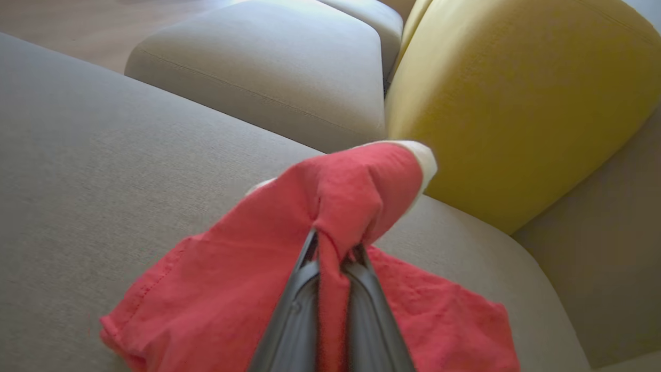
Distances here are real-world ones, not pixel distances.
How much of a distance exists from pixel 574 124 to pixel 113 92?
639 millimetres

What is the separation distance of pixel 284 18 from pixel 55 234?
0.893 meters

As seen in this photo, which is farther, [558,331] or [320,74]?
[320,74]

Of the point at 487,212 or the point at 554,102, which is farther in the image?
the point at 487,212

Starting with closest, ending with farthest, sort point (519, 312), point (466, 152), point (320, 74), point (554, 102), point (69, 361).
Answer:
point (69, 361) → point (519, 312) → point (554, 102) → point (466, 152) → point (320, 74)

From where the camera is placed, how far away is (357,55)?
2.812 ft

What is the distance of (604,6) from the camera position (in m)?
0.325

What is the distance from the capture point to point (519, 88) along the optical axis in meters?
0.382

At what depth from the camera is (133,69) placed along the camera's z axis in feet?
1.592

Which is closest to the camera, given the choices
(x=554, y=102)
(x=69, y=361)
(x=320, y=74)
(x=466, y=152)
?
(x=69, y=361)

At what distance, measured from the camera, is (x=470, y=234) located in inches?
15.92

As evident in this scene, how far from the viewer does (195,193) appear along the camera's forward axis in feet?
0.807

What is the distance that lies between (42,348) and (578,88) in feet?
1.988

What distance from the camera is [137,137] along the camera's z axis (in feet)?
0.881

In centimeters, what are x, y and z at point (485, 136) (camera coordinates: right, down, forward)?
(25.5, -8.1, 43.2)

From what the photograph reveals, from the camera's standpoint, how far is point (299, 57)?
0.652 metres

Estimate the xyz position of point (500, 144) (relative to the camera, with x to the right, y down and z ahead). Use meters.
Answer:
(0.281, -0.068, 0.432)

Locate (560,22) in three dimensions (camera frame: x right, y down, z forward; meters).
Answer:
(0.304, -0.216, 0.332)

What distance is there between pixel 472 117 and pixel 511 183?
147 mm

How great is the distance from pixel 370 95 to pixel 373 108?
65 millimetres

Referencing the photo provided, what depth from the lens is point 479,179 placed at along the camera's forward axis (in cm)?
47.4

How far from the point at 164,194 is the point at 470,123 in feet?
1.444

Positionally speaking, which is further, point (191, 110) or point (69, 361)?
point (191, 110)
